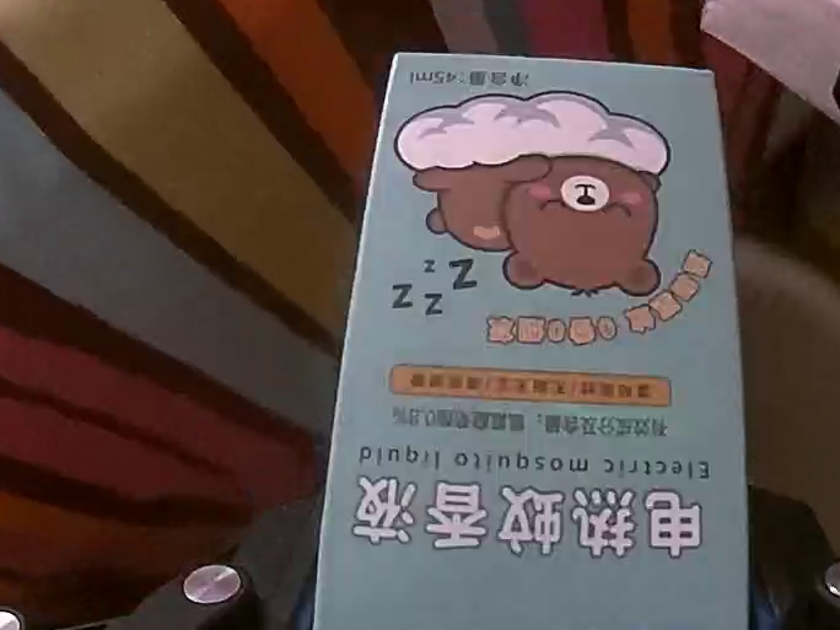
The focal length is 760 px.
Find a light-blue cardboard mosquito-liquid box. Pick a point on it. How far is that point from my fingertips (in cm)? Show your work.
Where the fingertips would meet: pixel (527, 459), depth ≈ 13.1 cm
Light-blue cardboard mosquito-liquid box: pixel (538, 398), depth ≈ 7.6 cm
Forward = object depth - fingertip depth = 7.6 - 13.1 = -5.5 cm
Right of the fingertips ≈ 0.1 cm
Down from the fingertips ≈ -2.1 cm
Total distance = √(forward² + right² + down²) = √((-5.5)² + 0.1² + (-2.1)²) = 5.9 cm
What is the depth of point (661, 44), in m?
0.24
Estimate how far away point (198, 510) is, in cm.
28.6
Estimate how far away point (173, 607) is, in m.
0.07
